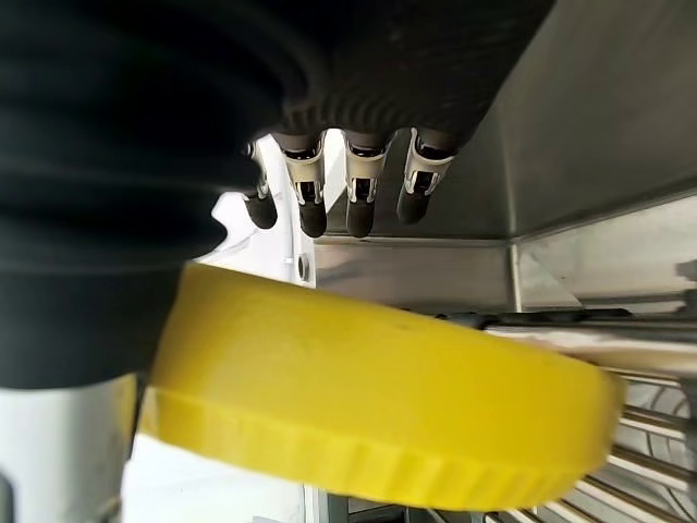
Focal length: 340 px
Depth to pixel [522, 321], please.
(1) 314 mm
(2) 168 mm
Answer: (2)
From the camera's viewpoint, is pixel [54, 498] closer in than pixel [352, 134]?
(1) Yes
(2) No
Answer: (1)
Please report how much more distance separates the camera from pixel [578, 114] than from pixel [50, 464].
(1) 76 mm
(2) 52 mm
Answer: (1)
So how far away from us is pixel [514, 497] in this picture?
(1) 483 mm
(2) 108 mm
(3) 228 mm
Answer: (2)
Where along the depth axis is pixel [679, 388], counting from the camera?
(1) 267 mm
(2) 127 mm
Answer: (2)
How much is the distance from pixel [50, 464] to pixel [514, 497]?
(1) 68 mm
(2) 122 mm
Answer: (2)
